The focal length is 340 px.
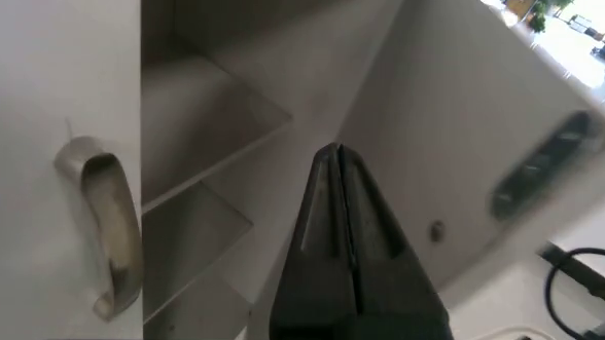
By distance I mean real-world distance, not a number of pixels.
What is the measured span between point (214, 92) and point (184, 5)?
0.129 metres

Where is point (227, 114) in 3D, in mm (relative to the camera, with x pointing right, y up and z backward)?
(-81, 61, -367)

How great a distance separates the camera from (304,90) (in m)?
0.371

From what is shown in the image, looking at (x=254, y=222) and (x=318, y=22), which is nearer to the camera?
(x=318, y=22)

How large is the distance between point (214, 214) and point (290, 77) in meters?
0.266

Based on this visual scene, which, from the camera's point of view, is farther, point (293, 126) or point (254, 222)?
point (254, 222)

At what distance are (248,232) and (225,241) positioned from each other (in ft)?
0.150

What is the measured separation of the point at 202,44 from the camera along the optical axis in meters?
0.426

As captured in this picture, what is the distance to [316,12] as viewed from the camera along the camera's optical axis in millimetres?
329

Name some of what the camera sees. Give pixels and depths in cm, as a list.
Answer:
- bare inner shelves [214,135]: 33.9 cm

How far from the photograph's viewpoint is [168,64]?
39.6 cm

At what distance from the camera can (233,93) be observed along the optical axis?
1.295ft

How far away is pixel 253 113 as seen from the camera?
1.254 feet

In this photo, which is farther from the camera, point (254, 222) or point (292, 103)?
point (254, 222)

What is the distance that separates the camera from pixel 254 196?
0.495 meters

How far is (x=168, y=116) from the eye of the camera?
33.6cm

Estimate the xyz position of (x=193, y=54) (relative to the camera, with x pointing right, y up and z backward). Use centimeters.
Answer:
(-13.8, 14.6, -42.7)

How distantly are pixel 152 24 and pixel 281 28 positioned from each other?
0.580 feet
